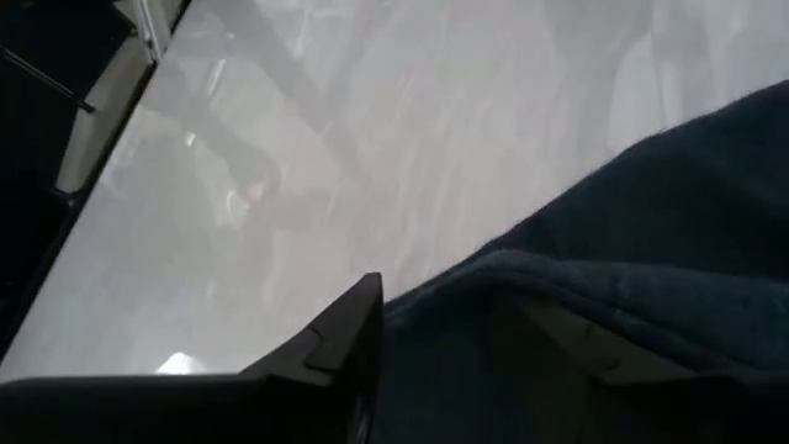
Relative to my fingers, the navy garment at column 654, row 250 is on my right.
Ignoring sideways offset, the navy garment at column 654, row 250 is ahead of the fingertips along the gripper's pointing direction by 0.044 m.
